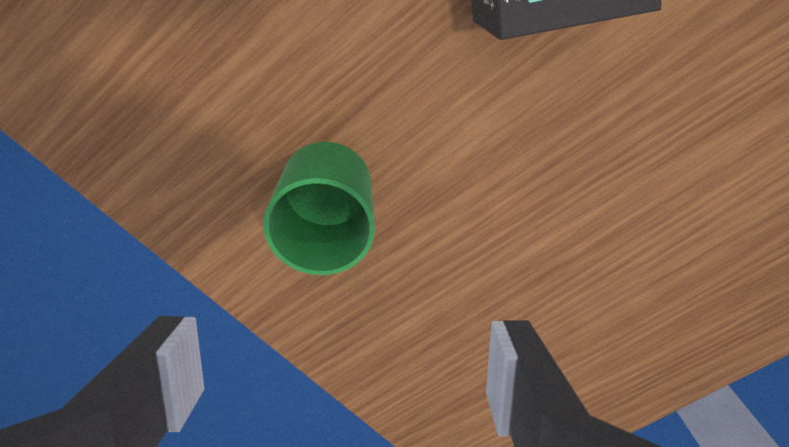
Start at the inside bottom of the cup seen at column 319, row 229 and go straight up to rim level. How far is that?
Roughly 4.6 centimetres
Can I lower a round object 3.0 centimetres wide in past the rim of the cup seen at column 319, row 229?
Yep
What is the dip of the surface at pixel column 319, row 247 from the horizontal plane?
Roughly 89 degrees
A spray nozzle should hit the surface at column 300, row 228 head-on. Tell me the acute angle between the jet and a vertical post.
Roughly 88 degrees
